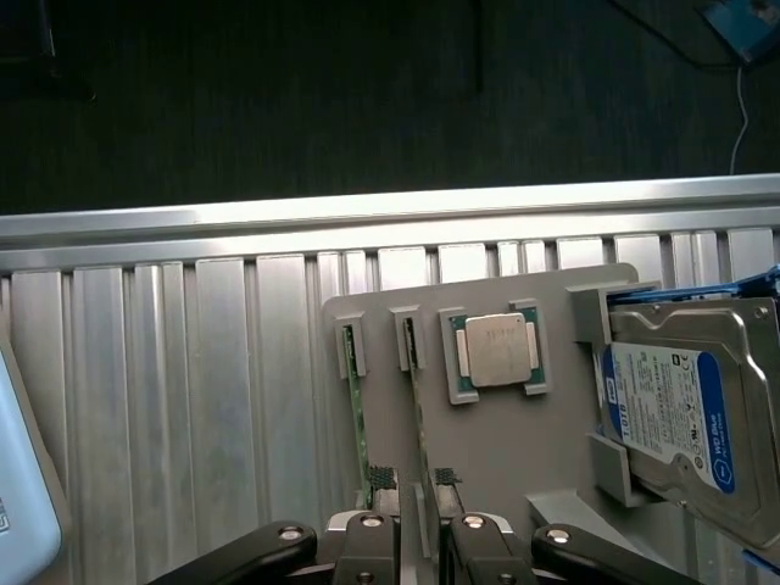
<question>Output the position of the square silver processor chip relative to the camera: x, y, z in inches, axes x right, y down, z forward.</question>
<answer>(2.6, 1.0, 11.5)</answer>
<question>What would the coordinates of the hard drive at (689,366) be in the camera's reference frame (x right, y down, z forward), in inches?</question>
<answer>(5.2, 1.2, 8.2)</answer>
